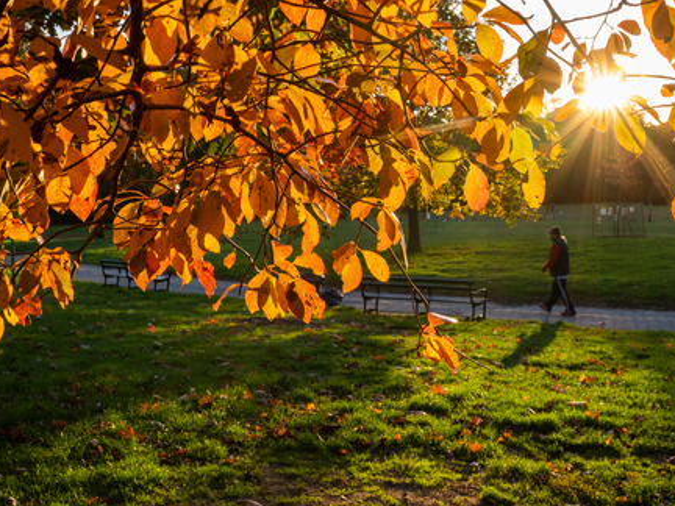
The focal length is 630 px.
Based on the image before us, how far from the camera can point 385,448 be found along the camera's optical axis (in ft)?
14.5

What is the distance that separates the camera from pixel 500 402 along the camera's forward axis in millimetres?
5393

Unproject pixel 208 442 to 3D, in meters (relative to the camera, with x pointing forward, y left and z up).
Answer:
(4.46, 0.91, -1.34)

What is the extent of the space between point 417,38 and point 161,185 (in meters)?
1.04

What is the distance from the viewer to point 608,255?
18671 millimetres

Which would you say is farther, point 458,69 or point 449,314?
point 449,314

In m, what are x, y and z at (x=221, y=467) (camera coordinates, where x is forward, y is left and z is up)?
(4.09, 0.75, -1.39)

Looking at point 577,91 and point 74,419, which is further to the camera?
point 74,419

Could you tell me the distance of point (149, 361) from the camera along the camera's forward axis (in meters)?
6.93

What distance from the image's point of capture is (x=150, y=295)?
514 inches

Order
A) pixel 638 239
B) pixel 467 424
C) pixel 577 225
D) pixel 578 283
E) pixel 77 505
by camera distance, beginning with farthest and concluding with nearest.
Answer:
1. pixel 577 225
2. pixel 638 239
3. pixel 578 283
4. pixel 467 424
5. pixel 77 505

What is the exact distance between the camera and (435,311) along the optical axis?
11160 mm

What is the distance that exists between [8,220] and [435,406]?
397 cm

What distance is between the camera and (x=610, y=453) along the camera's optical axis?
433 cm

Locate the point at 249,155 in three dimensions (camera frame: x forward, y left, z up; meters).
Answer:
(1.78, 0.25, 0.27)

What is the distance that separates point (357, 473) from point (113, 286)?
11652 millimetres

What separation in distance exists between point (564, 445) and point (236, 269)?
13.4m

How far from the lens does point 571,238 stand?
83.5 feet

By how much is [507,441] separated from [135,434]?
8.87ft

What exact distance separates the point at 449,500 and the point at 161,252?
8.88ft

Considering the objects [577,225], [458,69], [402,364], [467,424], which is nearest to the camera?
[458,69]

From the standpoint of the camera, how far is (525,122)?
56.0 inches

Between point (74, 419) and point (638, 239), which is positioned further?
point (638, 239)
